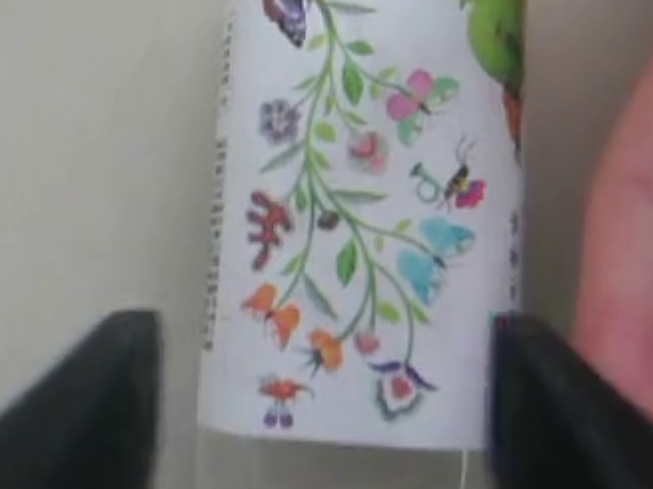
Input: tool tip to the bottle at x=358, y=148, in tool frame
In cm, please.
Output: Go 0.5 centimetres right, 0.3 centimetres up and 7.0 centimetres forward.
